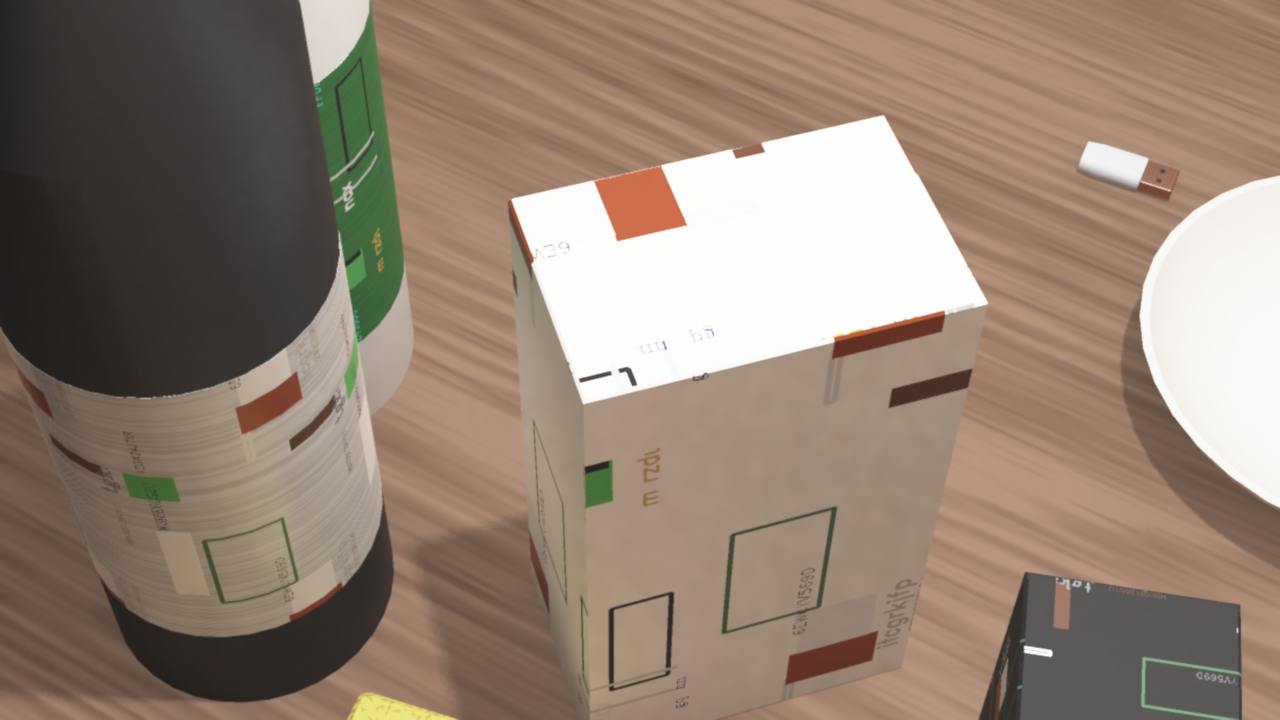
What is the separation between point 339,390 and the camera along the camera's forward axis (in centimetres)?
51.8

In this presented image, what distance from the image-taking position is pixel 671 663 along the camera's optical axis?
555 millimetres

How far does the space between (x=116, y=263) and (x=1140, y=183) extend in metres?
0.42

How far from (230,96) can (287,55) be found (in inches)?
0.78

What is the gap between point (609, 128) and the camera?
745 mm

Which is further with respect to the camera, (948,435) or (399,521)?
(399,521)

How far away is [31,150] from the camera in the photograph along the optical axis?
1.342 ft

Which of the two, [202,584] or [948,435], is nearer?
[948,435]

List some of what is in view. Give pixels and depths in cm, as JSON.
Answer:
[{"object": "plug", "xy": [1128, 170], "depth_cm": 72.3}]

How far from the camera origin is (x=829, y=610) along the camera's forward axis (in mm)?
560

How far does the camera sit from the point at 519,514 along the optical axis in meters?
0.64

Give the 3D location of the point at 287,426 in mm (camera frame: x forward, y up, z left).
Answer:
(502, -17, 90)

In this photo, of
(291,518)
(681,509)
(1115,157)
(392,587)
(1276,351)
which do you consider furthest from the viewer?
(1115,157)

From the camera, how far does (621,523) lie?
0.49 m

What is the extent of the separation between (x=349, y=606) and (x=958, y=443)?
0.21 m

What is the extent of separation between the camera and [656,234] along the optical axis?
0.48 meters

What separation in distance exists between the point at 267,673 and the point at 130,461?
0.11 metres

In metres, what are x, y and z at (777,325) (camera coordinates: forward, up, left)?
(0.459, 0.008, -0.032)
